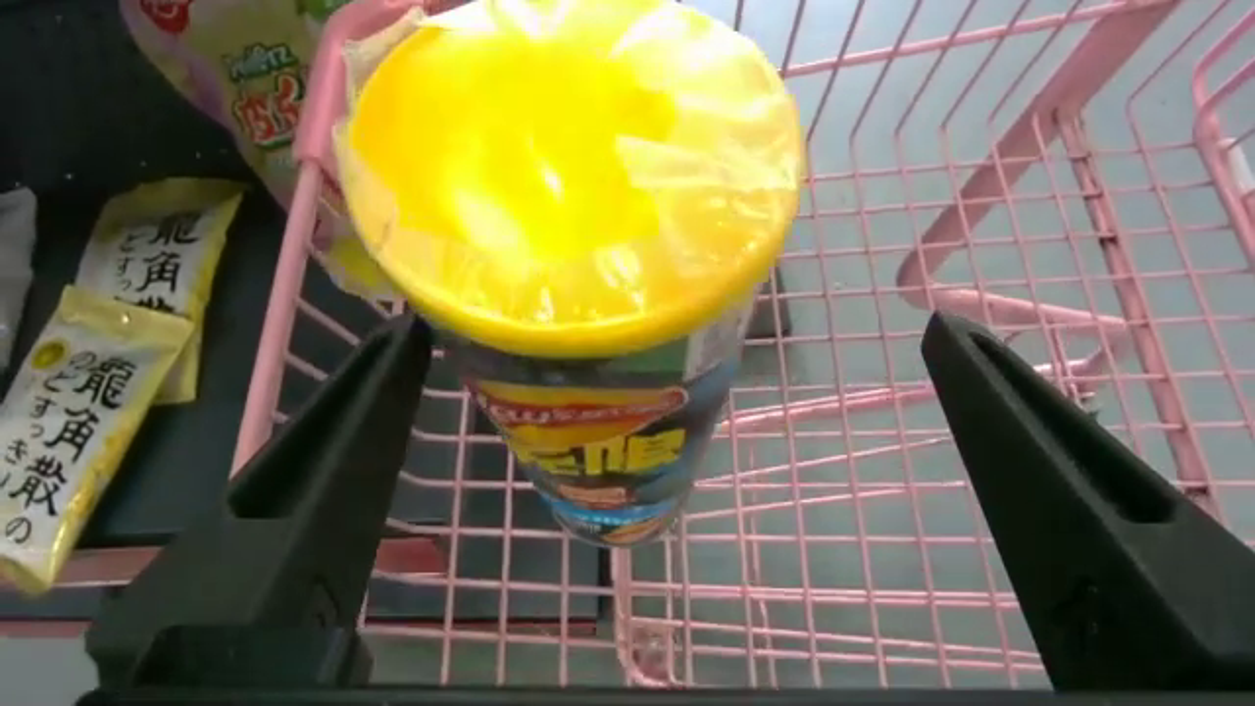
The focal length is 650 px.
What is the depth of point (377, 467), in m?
0.097
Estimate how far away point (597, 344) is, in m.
0.089
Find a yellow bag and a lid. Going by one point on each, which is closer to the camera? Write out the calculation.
Yellow bag: at (106, 350), depth ≈ 46.8 cm
Lid: at (569, 140), depth ≈ 9.3 cm
Compare the depths: 9.3 < 46.8
Closer to the camera: lid
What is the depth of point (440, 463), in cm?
43.3
